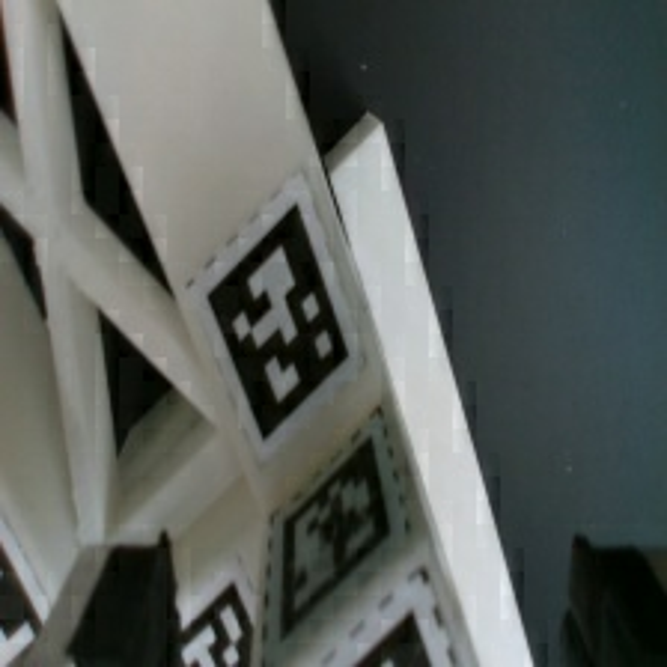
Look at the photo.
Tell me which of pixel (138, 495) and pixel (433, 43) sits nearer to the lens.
pixel (138, 495)
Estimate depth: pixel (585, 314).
8.2 inches
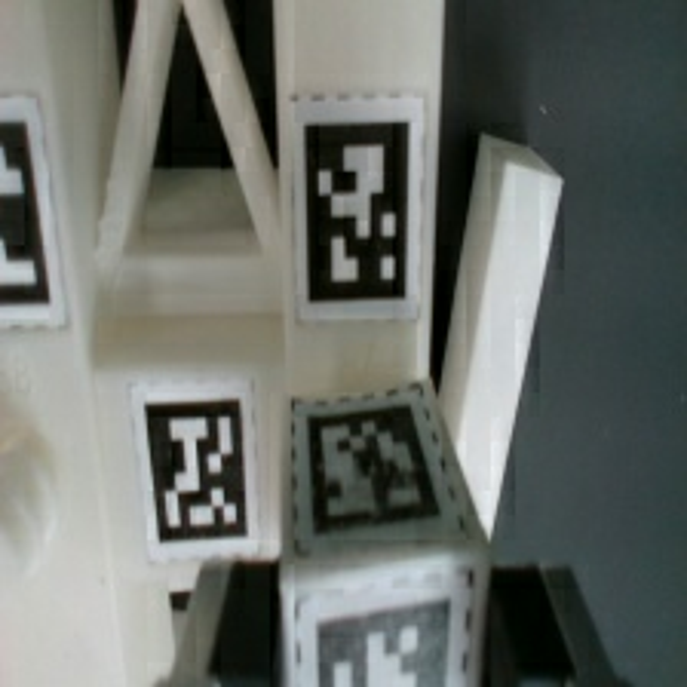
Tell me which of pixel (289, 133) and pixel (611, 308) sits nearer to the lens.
pixel (289, 133)
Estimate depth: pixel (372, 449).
3.2 inches
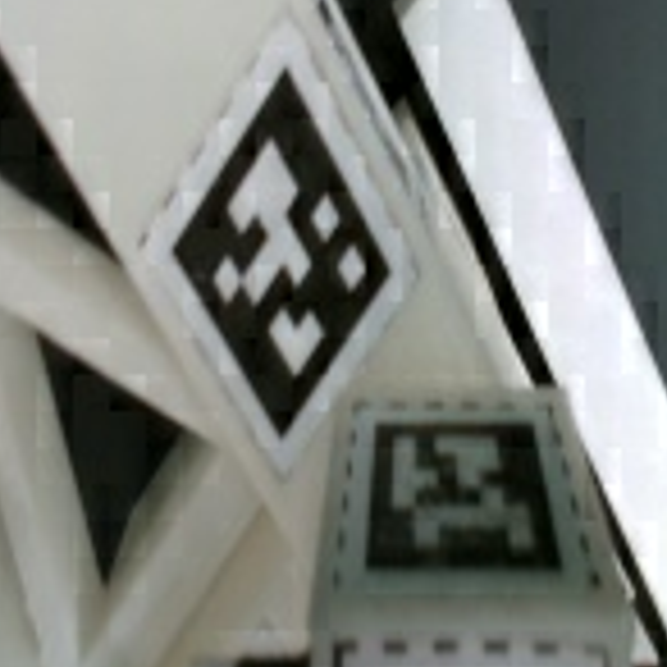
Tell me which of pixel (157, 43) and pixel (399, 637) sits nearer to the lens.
pixel (399, 637)
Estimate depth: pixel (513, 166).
6.2 inches
